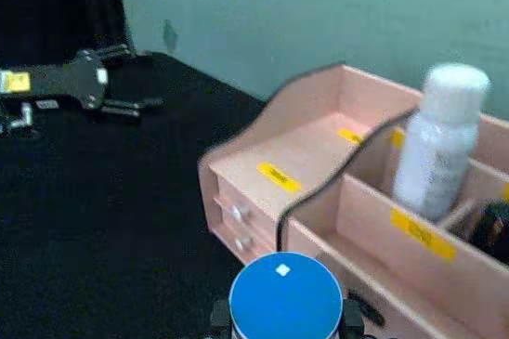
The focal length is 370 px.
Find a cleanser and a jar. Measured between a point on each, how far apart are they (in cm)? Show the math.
Cleanser: at (439, 142), depth ≈ 22.7 cm
Jar: at (286, 312), depth ≈ 14.7 cm
Difference in the image plane ≈ 12.8 cm
Depth difference = 22.7 − 14.7 = 8.0 cm
Distance = √(difference in the image plane² + depth difference²) = √(12.8² + 8.0²) = 15.1 cm
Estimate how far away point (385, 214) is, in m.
0.265
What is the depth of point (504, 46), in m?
0.334
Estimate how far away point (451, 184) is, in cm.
24.6
